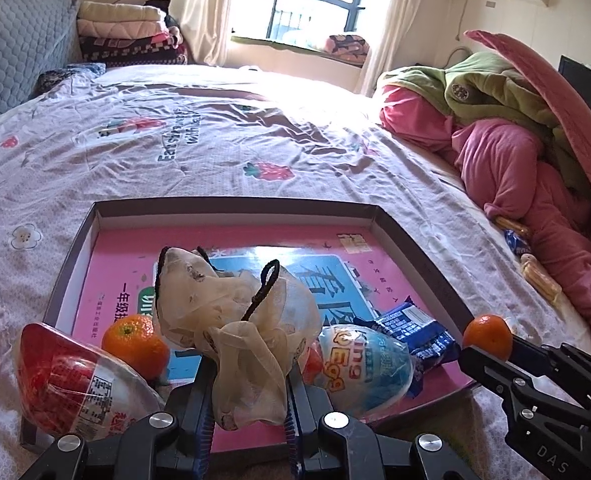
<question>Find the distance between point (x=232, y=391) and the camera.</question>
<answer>around 0.084m</answer>
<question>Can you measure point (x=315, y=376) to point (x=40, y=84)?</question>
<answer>around 1.325m</answer>
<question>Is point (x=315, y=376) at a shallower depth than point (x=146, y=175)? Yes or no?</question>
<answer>yes</answer>
